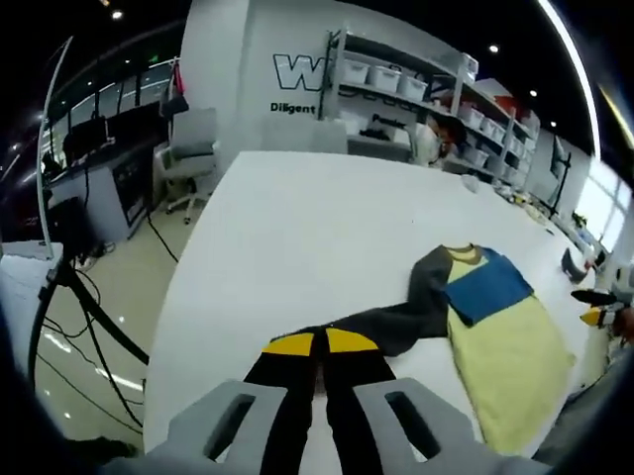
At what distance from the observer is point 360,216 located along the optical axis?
0.464 meters

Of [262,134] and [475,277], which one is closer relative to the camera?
[475,277]

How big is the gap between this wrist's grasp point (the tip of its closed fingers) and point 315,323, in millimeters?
127

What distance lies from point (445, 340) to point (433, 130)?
5.643 ft

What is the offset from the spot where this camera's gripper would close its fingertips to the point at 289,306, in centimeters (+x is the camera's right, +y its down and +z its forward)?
(-3.8, 3.7, 13.0)

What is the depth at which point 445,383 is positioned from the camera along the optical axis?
173 mm

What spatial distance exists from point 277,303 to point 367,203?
14.25 inches

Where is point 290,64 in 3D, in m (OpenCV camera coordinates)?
(-0.356, -1.955, 1.769)

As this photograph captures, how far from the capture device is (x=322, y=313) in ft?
0.828

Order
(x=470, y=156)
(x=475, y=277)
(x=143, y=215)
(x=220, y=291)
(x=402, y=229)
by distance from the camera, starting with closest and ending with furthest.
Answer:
(x=220, y=291) < (x=475, y=277) < (x=402, y=229) < (x=143, y=215) < (x=470, y=156)

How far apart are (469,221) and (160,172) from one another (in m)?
2.119

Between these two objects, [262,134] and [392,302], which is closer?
[392,302]

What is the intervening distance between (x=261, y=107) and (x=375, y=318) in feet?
8.134

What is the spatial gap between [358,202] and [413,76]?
289.7cm

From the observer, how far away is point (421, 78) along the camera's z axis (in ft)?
6.874

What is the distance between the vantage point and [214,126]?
159.0 cm

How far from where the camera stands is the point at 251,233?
366mm

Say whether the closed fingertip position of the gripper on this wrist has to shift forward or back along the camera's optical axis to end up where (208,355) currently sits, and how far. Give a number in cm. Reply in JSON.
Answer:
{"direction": "forward", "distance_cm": 5.5}

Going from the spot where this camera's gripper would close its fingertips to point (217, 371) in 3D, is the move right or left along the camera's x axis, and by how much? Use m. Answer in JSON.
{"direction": "left", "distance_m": 0.107}

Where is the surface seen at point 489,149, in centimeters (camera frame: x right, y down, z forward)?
(308.9, -160.9, 269.4)

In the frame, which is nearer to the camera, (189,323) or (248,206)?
(189,323)

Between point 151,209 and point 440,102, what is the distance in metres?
3.632

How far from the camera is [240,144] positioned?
2.158m

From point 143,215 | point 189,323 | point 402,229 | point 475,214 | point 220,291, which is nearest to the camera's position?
point 189,323

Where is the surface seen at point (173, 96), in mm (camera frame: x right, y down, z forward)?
(-1455, -1382, 1315)

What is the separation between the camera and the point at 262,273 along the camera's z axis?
0.960 ft

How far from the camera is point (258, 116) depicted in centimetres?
204.0
